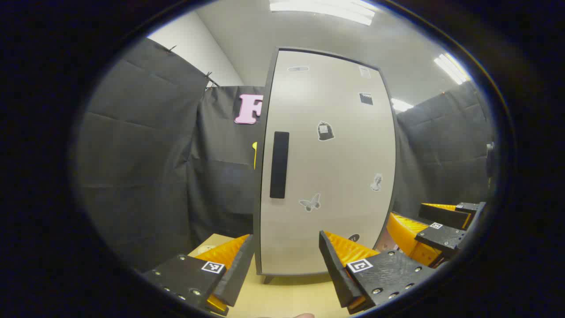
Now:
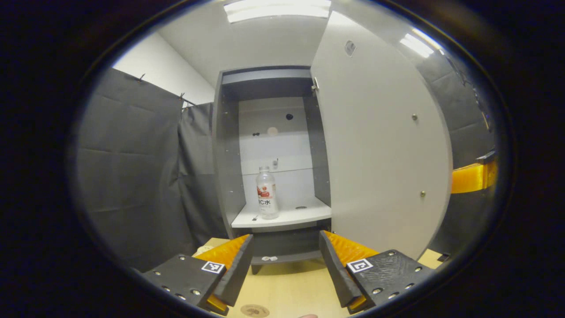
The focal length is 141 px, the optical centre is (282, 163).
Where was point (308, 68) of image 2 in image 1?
[354, 61]
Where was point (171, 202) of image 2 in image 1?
[174, 184]
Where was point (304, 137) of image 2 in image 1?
hidden
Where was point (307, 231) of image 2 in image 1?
hidden
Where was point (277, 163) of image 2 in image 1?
hidden
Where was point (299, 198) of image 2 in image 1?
hidden
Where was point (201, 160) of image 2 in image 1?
[216, 145]
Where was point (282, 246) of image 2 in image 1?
hidden
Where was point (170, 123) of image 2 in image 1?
[190, 101]
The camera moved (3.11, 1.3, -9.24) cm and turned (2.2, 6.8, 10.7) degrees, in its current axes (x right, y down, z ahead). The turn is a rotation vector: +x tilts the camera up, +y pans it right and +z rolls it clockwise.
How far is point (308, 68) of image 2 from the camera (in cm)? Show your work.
In image 1: (354, 61)
Lens distortion: too large to triangulate
Depth by eye ≈ 46.2 cm
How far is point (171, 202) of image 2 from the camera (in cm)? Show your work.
In image 1: (174, 184)
Lens distortion: too large to triangulate
Depth by eye ≈ 67.7 cm
